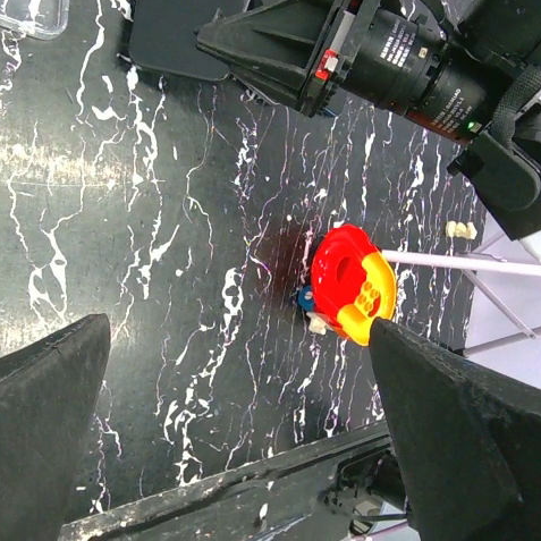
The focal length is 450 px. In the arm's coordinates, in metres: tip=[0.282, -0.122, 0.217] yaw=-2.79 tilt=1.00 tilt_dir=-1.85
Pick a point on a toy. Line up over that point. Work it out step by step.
Toy: pixel (353, 280)
Going straight down, the gripper lands at: (38, 270)
Error right in the picture ≈ 0.286 m
Error up in the picture ≈ -0.027 m
Picture right, in the arm's axes = (cos(yaw), sin(yaw)) = (cos(-2.79), sin(-2.79)) = (-0.939, -0.344)
Picture up, in the arm's axes = (-sin(yaw), cos(yaw)) = (0.344, -0.939)
Move = error right * picture right + error up * picture up = 0.286 * (-0.939, -0.344) + (-0.027) * (0.344, -0.939) = (-0.278, -0.073) m
Target = tip + move = (0.282, -0.122) + (-0.278, -0.073) = (0.004, -0.195) m
Length of the move = sqrt((-0.278)^2 + (-0.073)^2) = 0.287 m
Lined up to begin with (within 0.02 m)? 0.287 >= 0.02, so no
